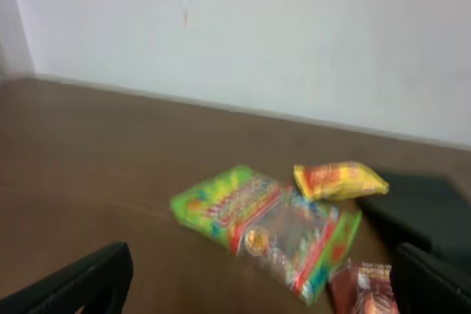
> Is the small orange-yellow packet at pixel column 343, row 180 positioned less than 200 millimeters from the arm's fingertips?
no
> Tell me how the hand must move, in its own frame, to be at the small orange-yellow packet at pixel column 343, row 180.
right 115 millimeters / down 127 millimeters / forward 265 millimeters
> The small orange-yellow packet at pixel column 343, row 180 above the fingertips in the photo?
yes
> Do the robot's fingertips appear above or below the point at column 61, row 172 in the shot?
below
